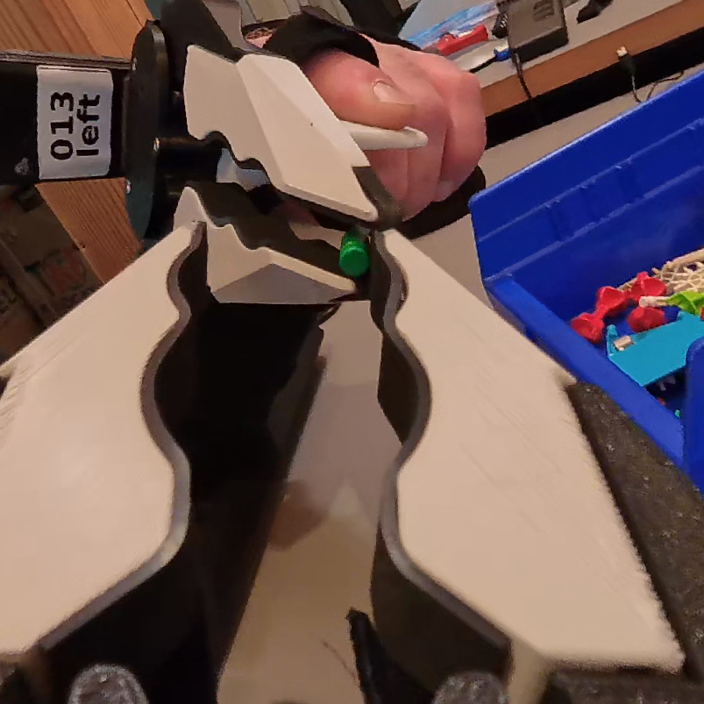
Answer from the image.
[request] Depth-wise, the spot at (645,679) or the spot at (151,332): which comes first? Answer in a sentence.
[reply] The spot at (645,679) and the spot at (151,332) differ in depth, and the closer of them is the spot at (645,679).
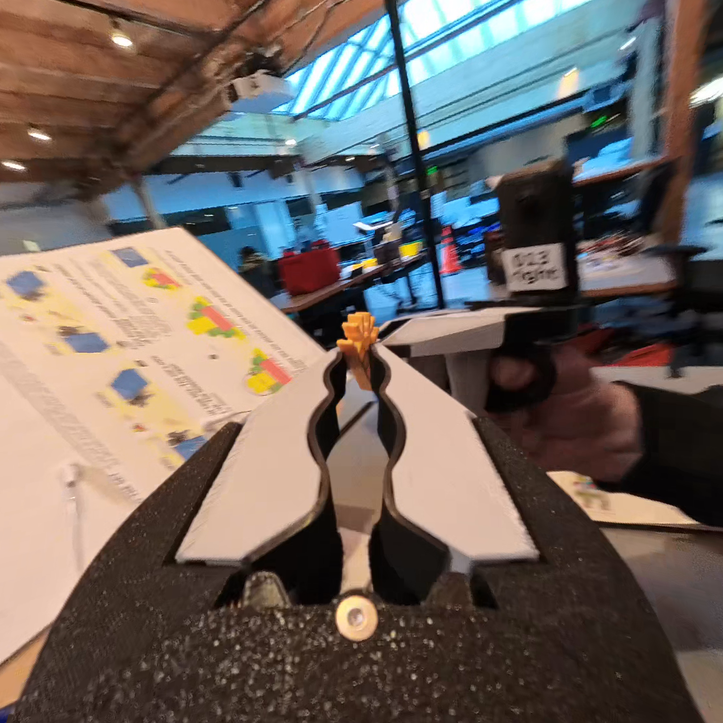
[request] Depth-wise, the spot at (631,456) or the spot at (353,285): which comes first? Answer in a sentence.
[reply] The spot at (631,456) and the spot at (353,285) differ in depth, and the closer of them is the spot at (631,456).
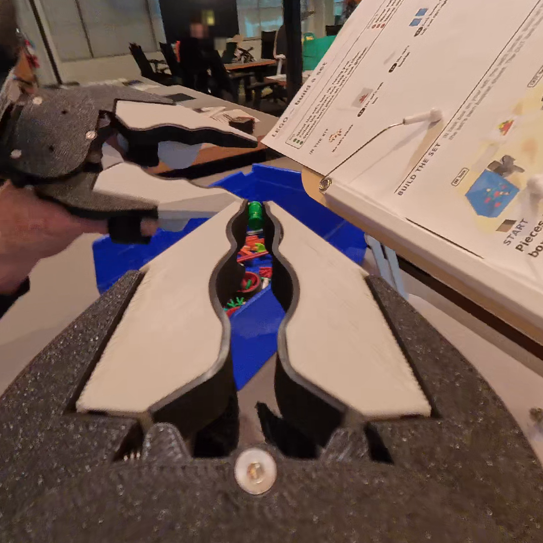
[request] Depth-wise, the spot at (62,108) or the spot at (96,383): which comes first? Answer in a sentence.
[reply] The spot at (62,108) and the spot at (96,383) differ in depth, and the closer of them is the spot at (96,383).
